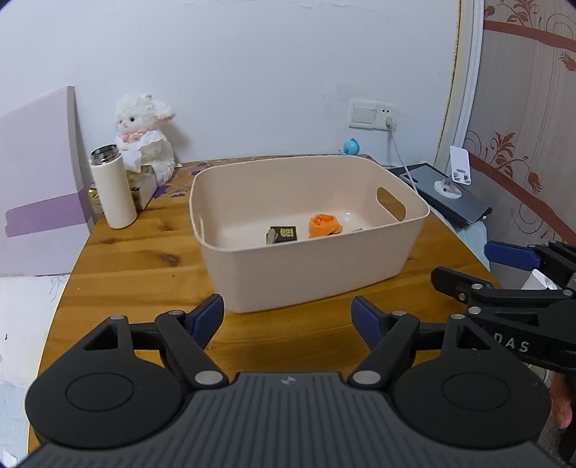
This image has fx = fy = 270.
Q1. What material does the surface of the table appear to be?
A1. Wood or a wood-effect laminate.

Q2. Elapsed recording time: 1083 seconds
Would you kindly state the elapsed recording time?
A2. The elapsed recording time is 1083 seconds.

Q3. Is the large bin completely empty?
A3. No, it is not.

Q4. Between the dark tablet at (x=457, y=201) and the white steel-rimmed flask at (x=112, y=187), what's closest to the camera?
A4. the white steel-rimmed flask

Q5. If I'm looking through this camera, how far away is the white phone stand at (x=454, y=172)?
A5. 64.4 centimeters

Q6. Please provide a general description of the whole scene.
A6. A large, pale open bin stands on a brown table and holds a dark item and an orange item. Behind and beside it are a white cylindrical container with a metallic top, a fluffy white plush toy and a dark flat device, with a pale wall in the background. Black parts of the robot or gripper are visible in the foreground.

